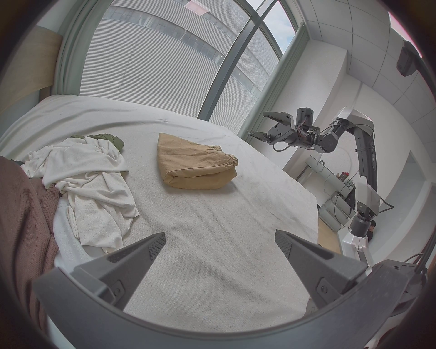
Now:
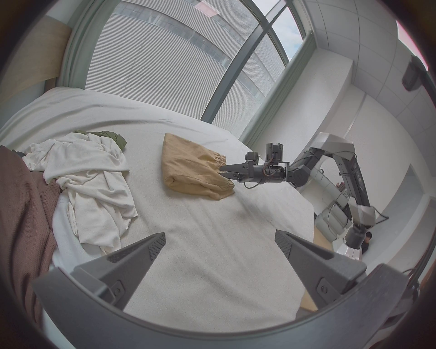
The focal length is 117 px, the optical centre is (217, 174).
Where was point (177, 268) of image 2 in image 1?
[182, 265]
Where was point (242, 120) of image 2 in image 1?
[239, 115]
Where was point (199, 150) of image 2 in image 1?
[197, 147]
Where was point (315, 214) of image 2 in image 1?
[318, 205]
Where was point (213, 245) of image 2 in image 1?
[218, 240]
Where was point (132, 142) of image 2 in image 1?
[130, 143]
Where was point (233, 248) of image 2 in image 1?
[238, 242]
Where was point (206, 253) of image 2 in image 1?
[210, 248]
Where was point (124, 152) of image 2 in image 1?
[122, 153]
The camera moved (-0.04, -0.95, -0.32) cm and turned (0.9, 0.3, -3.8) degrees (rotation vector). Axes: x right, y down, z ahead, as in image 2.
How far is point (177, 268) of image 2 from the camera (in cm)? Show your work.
Match in image 1: (182, 265)
Lens distortion: too large to triangulate
Depth ≈ 15.2 cm
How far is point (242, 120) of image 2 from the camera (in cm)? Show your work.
Match in image 1: (239, 115)
Lens distortion: too large to triangulate
Depth ≈ 167.6 cm
